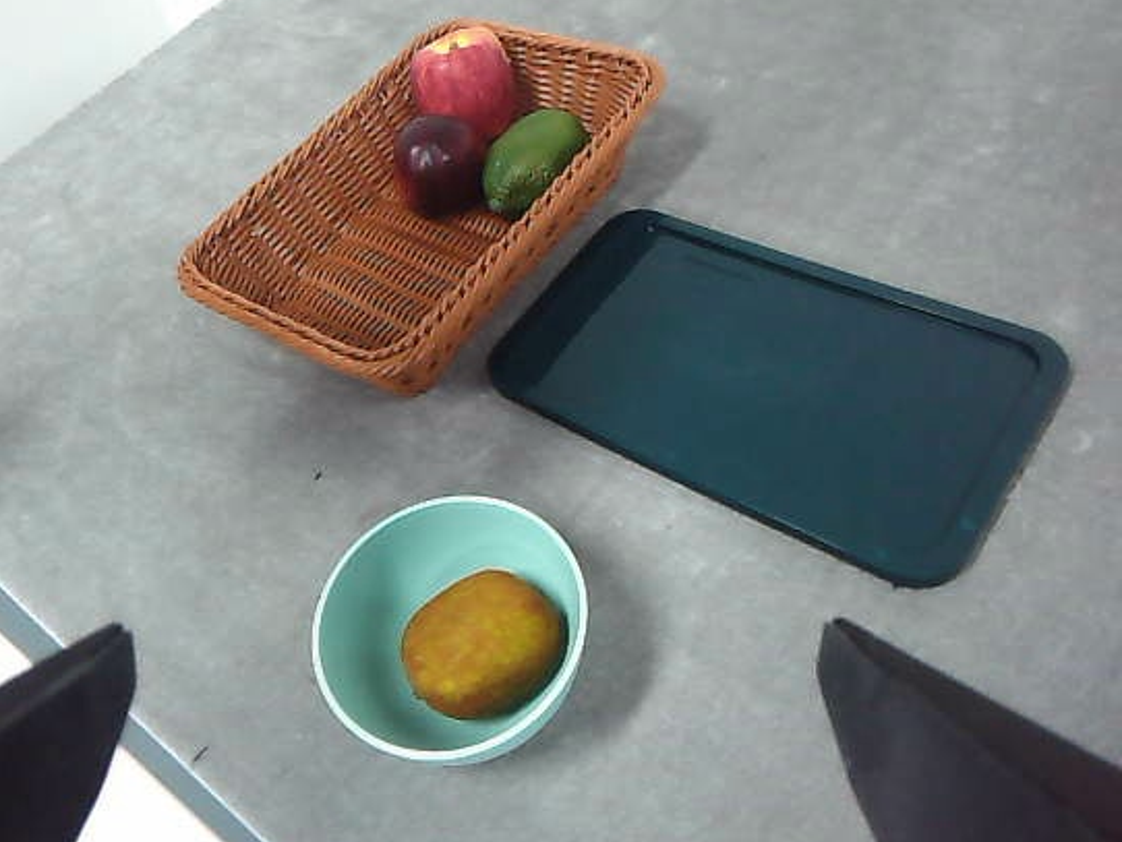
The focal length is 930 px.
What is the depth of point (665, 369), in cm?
51.3
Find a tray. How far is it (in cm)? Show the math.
Position in the image: (791, 392)
Edge pixels: (564, 267), (1014, 482)
Apparent size = sqrt((1014 - 564)^2 + (482 - 267)^2) = 499 px
Physical size ≈ 26.9 cm
Distance = focal length * physical size / apparent size = 930 * 26.9 / 499 = 50.1 cm
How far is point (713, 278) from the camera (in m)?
0.544
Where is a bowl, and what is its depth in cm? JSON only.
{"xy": [348, 648], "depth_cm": 41.3}
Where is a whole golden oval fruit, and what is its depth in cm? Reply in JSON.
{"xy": [485, 642], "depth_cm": 39.4}
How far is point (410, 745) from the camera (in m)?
0.381
